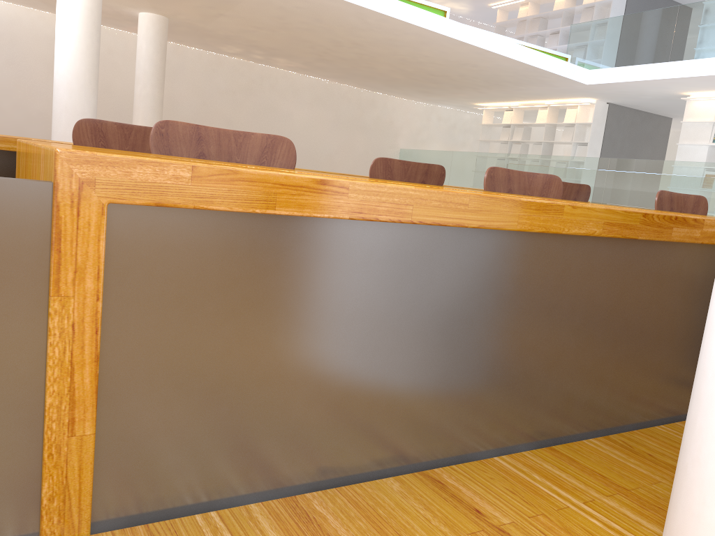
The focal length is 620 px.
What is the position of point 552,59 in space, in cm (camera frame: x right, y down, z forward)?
(285, -304, 904)

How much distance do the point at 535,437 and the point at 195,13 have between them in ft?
30.1

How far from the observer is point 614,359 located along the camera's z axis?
1.12m

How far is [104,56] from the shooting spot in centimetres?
1040

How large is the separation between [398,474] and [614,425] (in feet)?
1.61

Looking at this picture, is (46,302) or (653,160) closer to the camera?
(46,302)

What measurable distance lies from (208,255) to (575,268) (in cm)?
62

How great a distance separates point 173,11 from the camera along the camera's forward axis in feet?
29.1

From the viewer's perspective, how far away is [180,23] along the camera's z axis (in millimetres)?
9500

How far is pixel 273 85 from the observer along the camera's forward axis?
12.0m

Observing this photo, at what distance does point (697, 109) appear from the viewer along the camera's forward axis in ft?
30.1

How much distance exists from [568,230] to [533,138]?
1570cm

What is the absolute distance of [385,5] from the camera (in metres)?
7.74

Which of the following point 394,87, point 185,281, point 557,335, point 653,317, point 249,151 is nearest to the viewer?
point 185,281

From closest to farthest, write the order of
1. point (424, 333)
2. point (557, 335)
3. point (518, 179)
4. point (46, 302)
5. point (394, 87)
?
point (46, 302) → point (424, 333) → point (557, 335) → point (518, 179) → point (394, 87)

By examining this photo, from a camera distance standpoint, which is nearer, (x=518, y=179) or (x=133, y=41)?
(x=518, y=179)

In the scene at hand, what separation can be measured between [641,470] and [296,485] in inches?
22.5

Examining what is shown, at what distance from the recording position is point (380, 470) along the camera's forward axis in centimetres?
88

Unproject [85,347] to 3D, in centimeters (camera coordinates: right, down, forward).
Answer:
(-28, 8, 64)

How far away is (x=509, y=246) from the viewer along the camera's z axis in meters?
0.93

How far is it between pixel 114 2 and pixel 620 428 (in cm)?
944

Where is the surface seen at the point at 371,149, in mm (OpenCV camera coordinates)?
(310, -2560, 13395)

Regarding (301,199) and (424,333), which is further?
(424,333)
